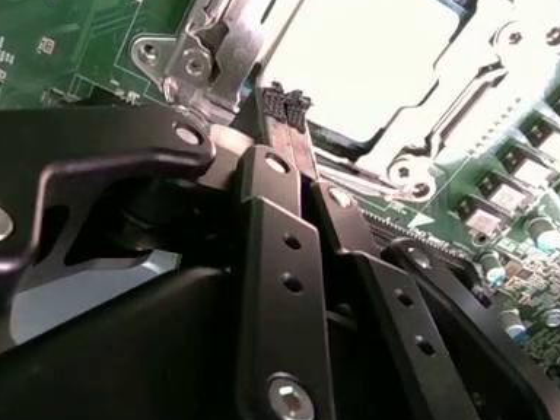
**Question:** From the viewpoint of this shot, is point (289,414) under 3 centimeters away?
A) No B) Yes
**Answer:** A

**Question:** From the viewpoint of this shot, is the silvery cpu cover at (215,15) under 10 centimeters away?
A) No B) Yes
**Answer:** A

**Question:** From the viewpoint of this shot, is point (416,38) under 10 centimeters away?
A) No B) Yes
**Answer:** A

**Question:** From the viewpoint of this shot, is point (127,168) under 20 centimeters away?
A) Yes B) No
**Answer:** A

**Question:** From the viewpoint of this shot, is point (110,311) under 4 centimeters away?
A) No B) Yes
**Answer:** A

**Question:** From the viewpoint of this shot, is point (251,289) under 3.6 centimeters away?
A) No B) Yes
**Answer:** A

